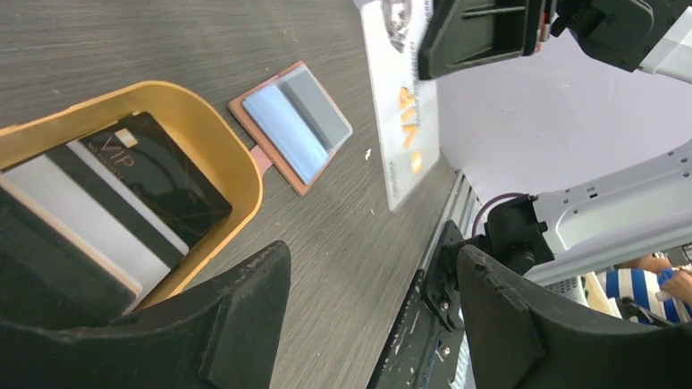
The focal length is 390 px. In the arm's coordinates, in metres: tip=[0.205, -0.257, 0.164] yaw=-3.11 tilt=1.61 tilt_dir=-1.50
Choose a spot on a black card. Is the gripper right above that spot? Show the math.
Black card: pixel (132, 146)
Going straight down, the gripper lands at: (173, 351)
Offset right in the picture ≈ -0.076 m
Offset up in the picture ≈ 0.096 m
Picture right, in the arm's axes = (cos(yaw), sin(yaw)) = (cos(-3.11), sin(-3.11)) = (-1.000, -0.032)
Picture up, in the arm's axes = (-sin(yaw), cos(yaw)) = (0.032, -1.000)
Move = offset right * picture right + offset up * picture up = -0.076 * (-1.000, -0.032) + 0.096 * (0.032, -1.000) = (0.079, -0.094) m
Goal = tip + move = (0.205, -0.257) + (0.079, -0.094) = (0.284, -0.351) m
Distance to move = sqrt(0.079^2 + (-0.094)^2) = 0.123 m
Lined up (within 0.02 m)? 0.123 >= 0.02, so no
